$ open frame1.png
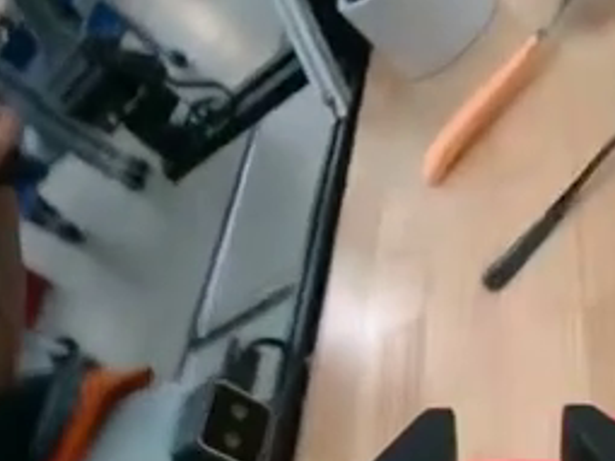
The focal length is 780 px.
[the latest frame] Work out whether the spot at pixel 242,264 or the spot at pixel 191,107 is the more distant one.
The spot at pixel 242,264
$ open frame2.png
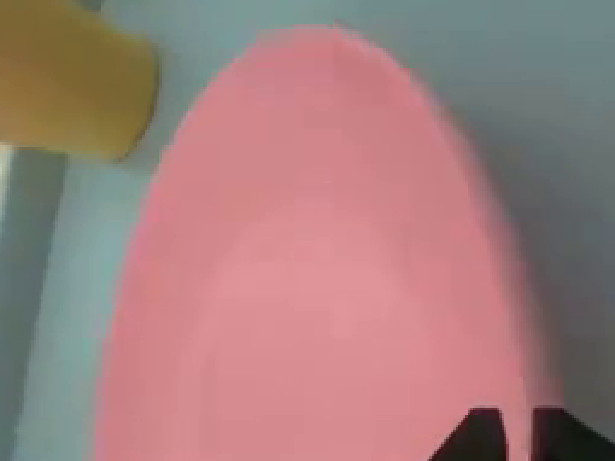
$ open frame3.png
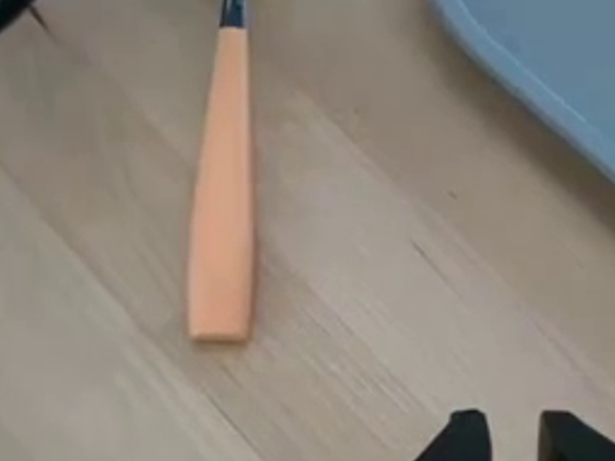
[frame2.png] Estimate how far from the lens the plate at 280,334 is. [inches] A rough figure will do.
10 in
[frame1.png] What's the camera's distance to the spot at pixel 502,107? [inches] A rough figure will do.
19 in
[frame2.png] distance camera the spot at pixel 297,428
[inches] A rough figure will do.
9 in
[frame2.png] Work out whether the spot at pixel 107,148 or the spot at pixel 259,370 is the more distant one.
The spot at pixel 107,148
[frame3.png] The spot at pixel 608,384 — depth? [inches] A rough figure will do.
9 in
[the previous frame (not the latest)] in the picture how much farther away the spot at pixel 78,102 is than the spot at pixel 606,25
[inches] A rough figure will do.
5 in
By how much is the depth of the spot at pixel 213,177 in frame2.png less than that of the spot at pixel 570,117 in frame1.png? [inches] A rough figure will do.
7 in
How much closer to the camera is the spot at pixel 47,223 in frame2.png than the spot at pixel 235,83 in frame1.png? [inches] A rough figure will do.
18 in
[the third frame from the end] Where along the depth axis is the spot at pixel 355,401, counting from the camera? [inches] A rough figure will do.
17 in
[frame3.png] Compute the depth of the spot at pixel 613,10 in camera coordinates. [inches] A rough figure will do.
12 in
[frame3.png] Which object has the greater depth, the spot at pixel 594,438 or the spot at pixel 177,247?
The spot at pixel 177,247
